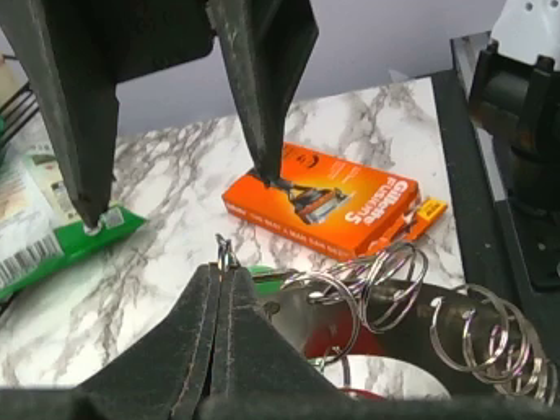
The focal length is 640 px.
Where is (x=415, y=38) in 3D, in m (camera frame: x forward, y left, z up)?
(0.786, -0.166, 0.211)

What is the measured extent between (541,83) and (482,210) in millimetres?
162

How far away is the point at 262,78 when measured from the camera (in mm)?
167

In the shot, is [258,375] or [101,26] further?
[101,26]

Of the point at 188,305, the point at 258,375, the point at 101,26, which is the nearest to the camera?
the point at 258,375

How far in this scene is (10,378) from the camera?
0.577 m

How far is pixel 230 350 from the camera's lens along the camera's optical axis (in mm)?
95

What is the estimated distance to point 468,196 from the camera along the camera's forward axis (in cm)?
59.7

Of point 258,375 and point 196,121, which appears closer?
point 258,375

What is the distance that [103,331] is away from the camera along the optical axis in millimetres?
591

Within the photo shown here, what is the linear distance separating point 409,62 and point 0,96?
486mm

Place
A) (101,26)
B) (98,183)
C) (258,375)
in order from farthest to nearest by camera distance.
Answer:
(101,26) → (98,183) → (258,375)

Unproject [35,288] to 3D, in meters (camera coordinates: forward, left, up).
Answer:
(0.665, 0.260, -0.084)

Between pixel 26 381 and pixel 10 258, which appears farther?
pixel 10 258

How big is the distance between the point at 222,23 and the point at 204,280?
0.071 m

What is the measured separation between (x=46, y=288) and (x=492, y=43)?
1.602ft

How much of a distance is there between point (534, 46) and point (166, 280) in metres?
0.382

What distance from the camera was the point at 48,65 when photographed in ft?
0.561

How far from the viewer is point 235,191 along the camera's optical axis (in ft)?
2.164

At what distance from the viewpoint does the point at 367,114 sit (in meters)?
0.739

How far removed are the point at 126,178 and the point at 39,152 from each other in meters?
0.129

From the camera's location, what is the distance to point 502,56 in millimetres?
470

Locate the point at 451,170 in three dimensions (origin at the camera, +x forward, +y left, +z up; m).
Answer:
(0.630, -0.167, 0.039)
